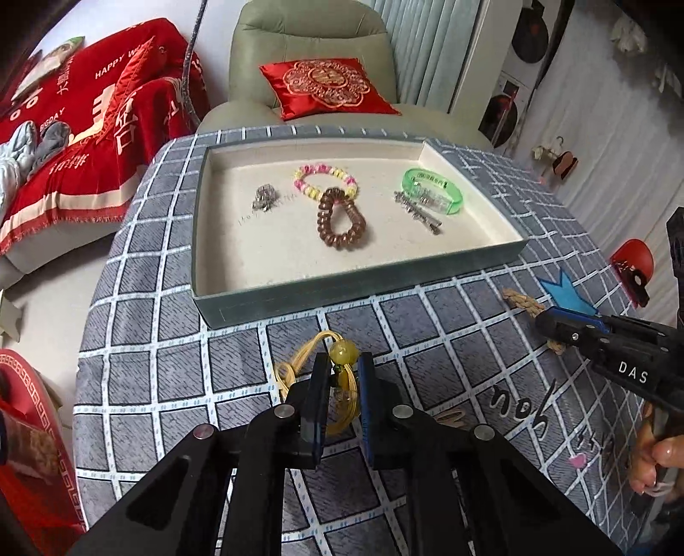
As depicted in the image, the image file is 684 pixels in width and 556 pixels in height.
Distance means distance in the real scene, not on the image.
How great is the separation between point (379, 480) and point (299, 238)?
0.176m

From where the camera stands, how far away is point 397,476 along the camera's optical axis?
0.117 meters

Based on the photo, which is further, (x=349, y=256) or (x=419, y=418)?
(x=349, y=256)

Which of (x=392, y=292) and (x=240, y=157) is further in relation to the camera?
(x=240, y=157)

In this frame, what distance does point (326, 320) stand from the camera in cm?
16.9

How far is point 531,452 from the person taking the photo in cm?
12.7

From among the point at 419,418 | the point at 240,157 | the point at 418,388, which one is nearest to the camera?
the point at 419,418

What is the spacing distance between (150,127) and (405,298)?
799 millimetres

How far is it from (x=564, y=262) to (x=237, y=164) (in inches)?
17.48

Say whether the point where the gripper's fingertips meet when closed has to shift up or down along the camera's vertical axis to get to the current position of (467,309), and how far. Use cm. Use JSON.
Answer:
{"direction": "up", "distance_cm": 2.1}

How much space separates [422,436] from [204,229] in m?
0.198

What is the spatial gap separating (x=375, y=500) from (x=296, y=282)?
127mm

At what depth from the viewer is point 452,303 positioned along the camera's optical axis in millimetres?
194

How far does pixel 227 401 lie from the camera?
12.9cm

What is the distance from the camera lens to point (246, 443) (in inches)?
2.44

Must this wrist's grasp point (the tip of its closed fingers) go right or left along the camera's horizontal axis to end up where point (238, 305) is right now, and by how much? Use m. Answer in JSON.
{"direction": "left", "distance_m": 0.059}

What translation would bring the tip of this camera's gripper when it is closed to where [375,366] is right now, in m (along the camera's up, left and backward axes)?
(-0.010, -0.019, -0.025)

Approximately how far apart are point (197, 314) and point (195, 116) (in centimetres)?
74.5

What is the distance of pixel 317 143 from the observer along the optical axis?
27.8 cm

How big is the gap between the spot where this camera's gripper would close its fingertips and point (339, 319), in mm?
44

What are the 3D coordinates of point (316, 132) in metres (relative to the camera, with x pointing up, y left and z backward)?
(0.249, 0.045, -0.356)

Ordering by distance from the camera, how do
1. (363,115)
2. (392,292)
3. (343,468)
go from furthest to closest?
(363,115) > (392,292) > (343,468)

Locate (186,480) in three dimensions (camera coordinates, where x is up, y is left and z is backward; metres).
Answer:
(-0.047, 0.040, -0.045)

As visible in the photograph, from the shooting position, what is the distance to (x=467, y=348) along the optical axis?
17.2 cm

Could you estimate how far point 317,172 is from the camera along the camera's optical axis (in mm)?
267

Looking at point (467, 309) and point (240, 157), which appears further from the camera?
point (240, 157)

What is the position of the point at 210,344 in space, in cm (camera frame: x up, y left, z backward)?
(-3.2, 8.3, -14.6)
